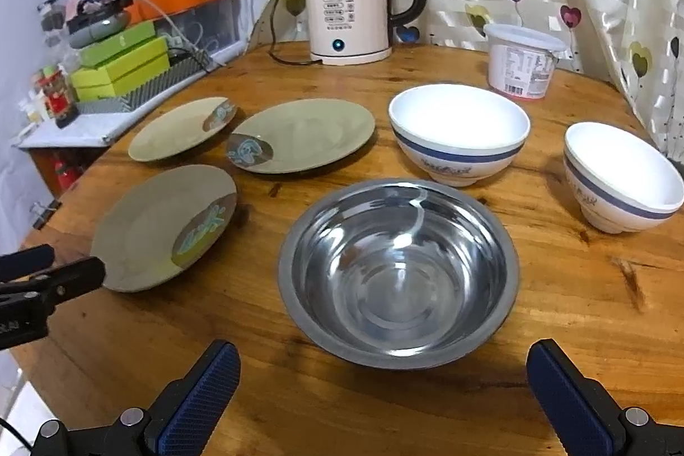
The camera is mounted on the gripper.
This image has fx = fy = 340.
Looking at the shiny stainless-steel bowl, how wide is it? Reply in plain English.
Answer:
The width across the shiny stainless-steel bowl works out to 12.7 centimeters.
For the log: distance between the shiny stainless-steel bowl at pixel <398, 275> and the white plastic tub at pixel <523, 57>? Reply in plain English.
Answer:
The shiny stainless-steel bowl at pixel <398, 275> and the white plastic tub at pixel <523, 57> are 34.5 centimeters apart.
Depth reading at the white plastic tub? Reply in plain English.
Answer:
The depth at the white plastic tub is 37.0 centimeters.
